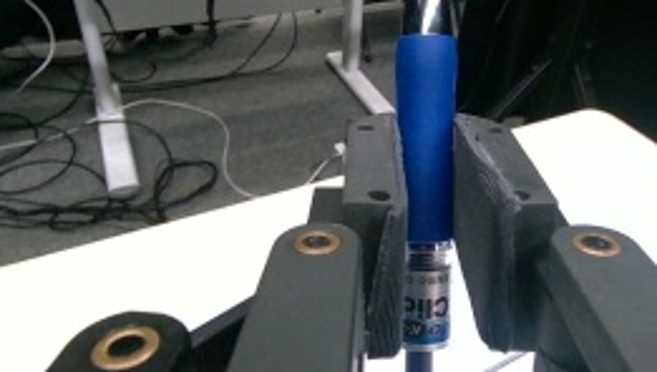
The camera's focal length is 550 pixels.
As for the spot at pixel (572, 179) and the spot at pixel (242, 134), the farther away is the spot at pixel (242, 134).
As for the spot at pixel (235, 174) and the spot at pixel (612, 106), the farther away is the spot at pixel (235, 174).
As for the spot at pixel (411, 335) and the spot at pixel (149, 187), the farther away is the spot at pixel (149, 187).
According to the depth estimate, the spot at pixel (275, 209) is 1.4 feet from the camera.
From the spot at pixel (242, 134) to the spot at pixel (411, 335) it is 4.8 feet.
